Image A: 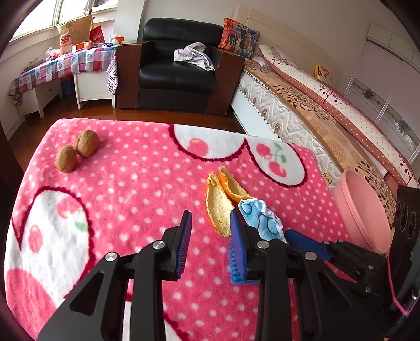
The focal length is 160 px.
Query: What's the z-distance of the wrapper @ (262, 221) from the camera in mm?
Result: 153 mm.
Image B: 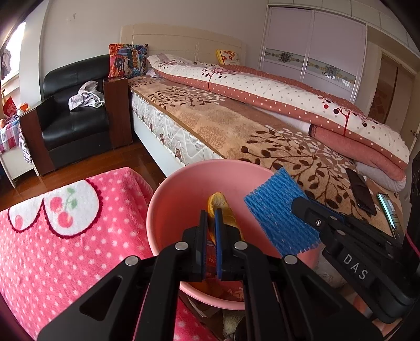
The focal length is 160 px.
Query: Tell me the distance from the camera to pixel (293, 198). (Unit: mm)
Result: 147 mm.
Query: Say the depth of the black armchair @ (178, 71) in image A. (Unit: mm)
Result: 965 mm.
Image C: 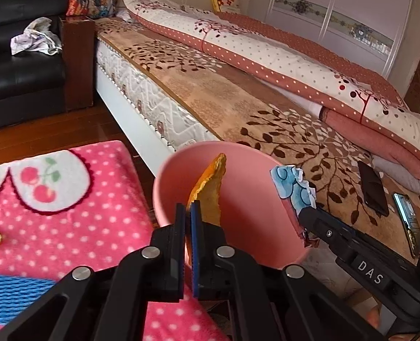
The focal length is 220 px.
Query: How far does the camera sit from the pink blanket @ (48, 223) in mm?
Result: 209 mm.
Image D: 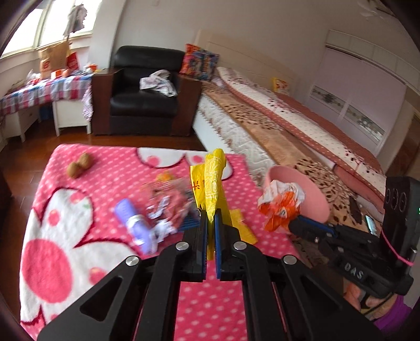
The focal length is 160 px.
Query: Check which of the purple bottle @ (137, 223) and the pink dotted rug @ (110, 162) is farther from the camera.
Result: The pink dotted rug.
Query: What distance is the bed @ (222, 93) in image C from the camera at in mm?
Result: 556 mm.
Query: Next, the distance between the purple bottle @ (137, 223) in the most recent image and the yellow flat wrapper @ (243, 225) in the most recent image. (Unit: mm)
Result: 184 mm.
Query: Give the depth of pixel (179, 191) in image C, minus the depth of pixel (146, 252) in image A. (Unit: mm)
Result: 262 mm.
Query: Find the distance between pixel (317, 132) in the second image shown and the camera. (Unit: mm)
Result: 419 mm.
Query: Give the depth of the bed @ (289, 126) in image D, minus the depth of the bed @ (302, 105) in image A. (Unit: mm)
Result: 226 mm.
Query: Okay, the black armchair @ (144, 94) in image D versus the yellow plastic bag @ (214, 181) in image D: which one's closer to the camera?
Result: The yellow plastic bag.
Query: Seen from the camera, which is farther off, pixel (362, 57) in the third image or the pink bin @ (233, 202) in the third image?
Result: Pixel (362, 57) in the third image.
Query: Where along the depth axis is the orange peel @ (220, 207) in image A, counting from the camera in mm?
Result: 175 mm.
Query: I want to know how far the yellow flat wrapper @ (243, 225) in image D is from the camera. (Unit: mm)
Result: 283 mm.
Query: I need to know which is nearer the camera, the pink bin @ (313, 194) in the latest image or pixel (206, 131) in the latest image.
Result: The pink bin @ (313, 194) in the latest image.
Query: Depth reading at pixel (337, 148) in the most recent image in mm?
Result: 584 mm.
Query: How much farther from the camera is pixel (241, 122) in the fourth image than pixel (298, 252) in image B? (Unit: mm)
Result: 710 mm.
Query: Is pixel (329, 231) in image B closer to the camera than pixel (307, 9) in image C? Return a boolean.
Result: True
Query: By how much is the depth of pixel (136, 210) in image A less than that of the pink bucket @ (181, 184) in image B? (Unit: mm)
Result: 84 mm.
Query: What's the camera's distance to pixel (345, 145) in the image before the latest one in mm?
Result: 500 mm.
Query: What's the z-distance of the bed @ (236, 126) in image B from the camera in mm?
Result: 443 mm.
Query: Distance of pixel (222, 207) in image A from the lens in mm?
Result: 176 mm.
